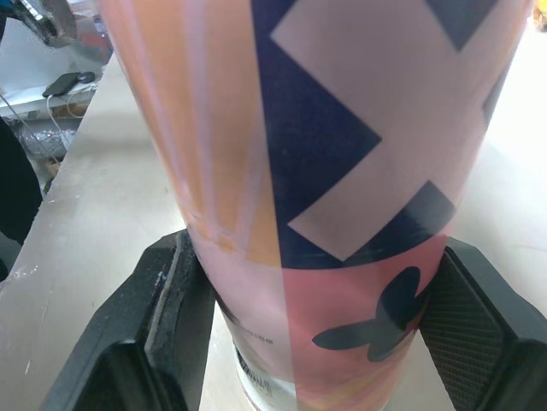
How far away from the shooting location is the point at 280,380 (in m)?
0.073

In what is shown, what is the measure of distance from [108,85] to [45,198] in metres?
0.159

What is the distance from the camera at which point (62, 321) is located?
0.142 m

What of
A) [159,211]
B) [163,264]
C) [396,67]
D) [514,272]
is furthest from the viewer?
[159,211]

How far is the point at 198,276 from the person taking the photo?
6.9 centimetres

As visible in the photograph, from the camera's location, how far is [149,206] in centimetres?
19.0

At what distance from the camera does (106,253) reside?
16.7 centimetres

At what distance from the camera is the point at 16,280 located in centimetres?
16.0

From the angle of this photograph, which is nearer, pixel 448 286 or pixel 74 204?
pixel 448 286

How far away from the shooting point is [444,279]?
0.070m

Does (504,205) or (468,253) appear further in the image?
(504,205)

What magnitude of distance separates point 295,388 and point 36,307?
0.440 feet

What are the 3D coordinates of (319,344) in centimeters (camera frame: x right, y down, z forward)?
(0.8, 2.6, 6.2)

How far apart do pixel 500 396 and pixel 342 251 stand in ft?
0.132

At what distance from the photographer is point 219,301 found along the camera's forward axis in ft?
0.238

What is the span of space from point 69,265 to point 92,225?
0.027 m

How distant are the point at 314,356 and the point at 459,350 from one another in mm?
29

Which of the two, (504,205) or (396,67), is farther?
(504,205)

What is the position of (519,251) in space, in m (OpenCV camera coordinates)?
(0.112, 0.021, 0.150)

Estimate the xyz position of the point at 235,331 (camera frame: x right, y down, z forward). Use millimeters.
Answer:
(-8, 28, 73)

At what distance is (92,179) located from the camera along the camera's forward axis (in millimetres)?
214

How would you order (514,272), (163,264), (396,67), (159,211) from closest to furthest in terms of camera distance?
(396,67) → (163,264) → (514,272) → (159,211)
